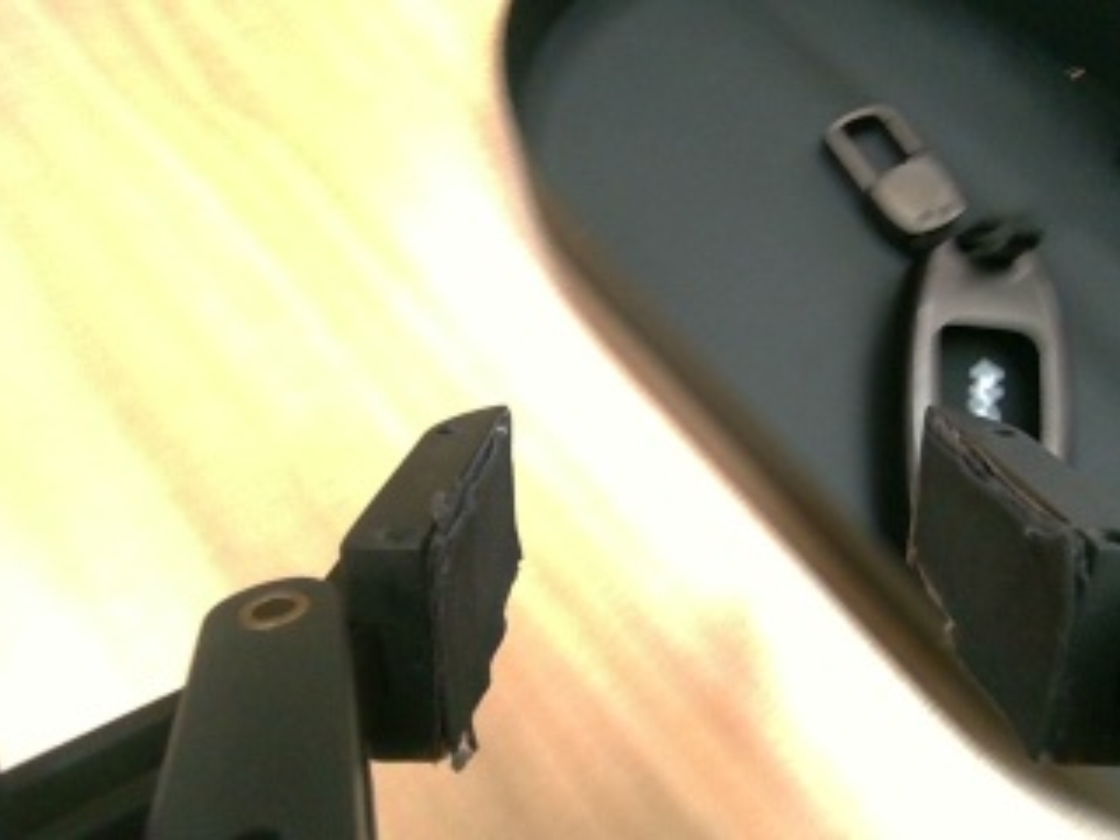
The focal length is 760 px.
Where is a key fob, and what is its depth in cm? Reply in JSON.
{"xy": [988, 358], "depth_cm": 17.6}
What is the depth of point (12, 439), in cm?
18.5
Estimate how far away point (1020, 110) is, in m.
0.217
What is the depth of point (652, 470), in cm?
18.4
